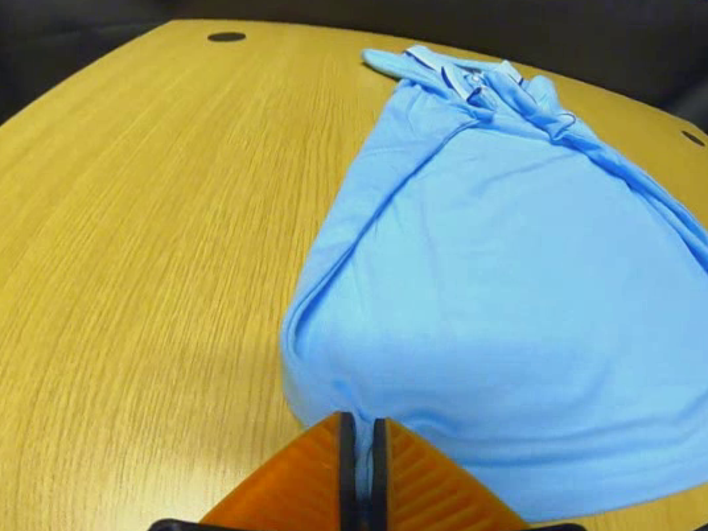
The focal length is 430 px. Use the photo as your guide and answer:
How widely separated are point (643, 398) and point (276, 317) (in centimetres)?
18.6

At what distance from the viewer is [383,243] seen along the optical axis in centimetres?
22.5

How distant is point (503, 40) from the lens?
1.914 feet

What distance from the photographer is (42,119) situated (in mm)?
276

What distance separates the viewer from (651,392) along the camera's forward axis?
0.169 meters

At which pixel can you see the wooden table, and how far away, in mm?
(56,274), 175 mm

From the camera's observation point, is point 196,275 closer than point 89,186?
Yes

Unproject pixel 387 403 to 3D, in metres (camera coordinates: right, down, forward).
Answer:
(0.013, 0.062, 0.159)

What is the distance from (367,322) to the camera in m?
0.186

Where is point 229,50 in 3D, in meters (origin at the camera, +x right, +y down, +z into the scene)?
(-0.155, -0.294, 0.436)

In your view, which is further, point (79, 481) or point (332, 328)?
point (332, 328)

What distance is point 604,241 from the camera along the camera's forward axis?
0.254 metres

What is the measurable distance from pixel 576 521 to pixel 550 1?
0.751 m

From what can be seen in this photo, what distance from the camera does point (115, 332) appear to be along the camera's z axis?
0.161m

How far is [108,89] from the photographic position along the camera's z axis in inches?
12.90

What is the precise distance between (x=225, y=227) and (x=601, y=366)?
212 millimetres

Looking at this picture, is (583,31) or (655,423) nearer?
(655,423)

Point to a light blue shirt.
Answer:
(518, 300)

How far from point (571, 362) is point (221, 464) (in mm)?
163
